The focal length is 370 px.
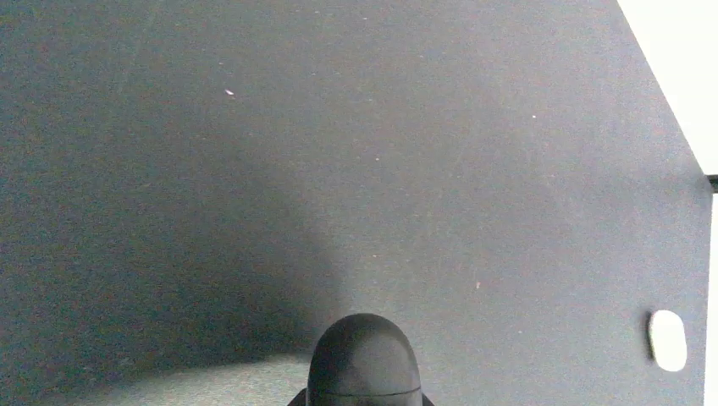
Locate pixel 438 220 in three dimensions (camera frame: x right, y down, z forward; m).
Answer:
(0.035, 0.007, 0.170)

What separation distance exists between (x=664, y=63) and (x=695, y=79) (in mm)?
59

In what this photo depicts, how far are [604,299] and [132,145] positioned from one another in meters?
0.346

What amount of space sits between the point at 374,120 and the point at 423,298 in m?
0.080

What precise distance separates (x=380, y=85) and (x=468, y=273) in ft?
0.332

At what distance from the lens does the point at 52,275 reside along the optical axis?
0.276 feet

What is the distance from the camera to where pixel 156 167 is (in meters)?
0.098

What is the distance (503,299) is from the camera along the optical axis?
205 mm

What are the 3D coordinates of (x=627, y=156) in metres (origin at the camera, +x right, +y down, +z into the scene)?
(0.250, -0.047, 0.342)

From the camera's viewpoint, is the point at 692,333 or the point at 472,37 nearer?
the point at 472,37

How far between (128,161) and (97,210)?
14mm

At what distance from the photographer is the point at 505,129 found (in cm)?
20.7

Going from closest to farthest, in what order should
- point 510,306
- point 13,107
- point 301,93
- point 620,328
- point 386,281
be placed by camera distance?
point 13,107
point 301,93
point 386,281
point 510,306
point 620,328

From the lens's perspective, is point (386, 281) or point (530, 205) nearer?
point (386, 281)

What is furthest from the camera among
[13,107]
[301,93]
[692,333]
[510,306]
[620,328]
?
[692,333]

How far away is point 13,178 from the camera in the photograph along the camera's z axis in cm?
8.0

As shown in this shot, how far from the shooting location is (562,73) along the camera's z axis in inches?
10.00

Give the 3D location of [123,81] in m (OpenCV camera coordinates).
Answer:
(-0.061, -0.032, 0.093)

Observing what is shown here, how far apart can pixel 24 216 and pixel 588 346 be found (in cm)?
33.8

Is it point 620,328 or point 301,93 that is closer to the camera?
point 301,93

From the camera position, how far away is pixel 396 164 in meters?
0.153

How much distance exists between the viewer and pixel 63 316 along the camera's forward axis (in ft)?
0.280

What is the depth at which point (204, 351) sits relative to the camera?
105 millimetres
